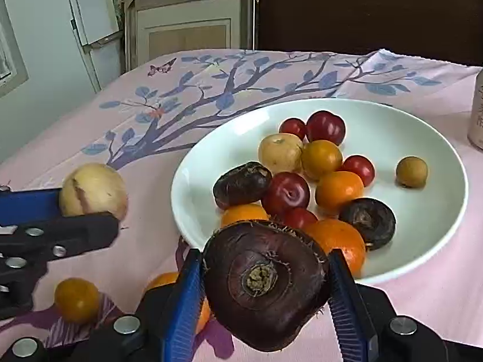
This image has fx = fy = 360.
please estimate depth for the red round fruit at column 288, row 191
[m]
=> 0.272
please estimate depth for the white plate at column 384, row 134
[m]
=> 0.363
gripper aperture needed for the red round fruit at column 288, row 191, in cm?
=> 3.7
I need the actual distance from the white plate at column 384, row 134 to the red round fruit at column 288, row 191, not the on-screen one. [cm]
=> 15.2
